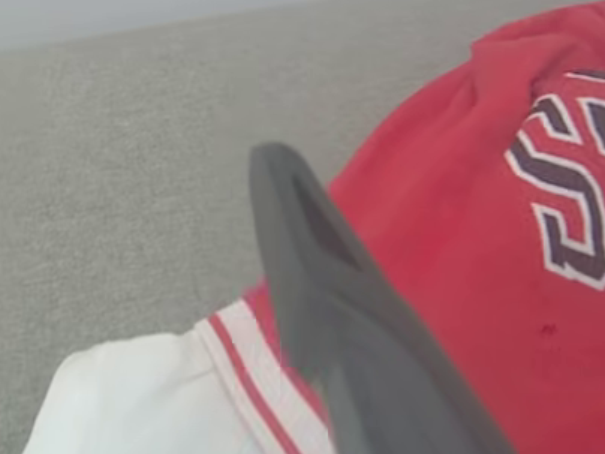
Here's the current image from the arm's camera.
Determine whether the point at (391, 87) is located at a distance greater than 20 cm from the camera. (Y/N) Y
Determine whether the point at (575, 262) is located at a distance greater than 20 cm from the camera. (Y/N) Y
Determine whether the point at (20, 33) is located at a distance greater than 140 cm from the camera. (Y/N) N
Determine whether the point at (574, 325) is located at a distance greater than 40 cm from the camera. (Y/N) N
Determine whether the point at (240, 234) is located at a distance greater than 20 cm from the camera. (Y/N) Y
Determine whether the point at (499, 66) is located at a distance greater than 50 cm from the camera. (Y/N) N
